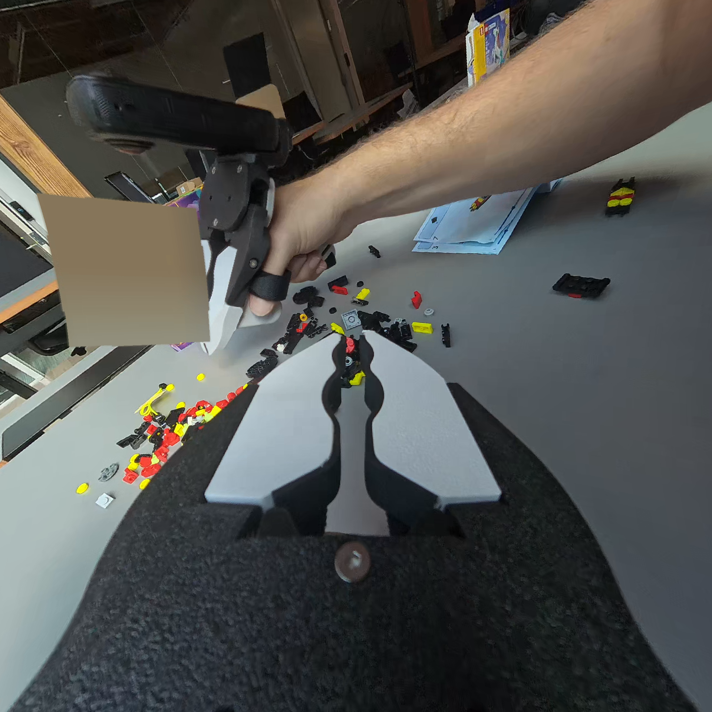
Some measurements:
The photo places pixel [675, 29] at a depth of 7.1 inches.
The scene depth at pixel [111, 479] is 10.2 inches.
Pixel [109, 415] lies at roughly 13.4 inches from the camera.
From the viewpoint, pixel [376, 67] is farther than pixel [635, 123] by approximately 184.7 inches.
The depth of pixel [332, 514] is 6.6 inches.
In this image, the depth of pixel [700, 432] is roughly 5.2 inches.
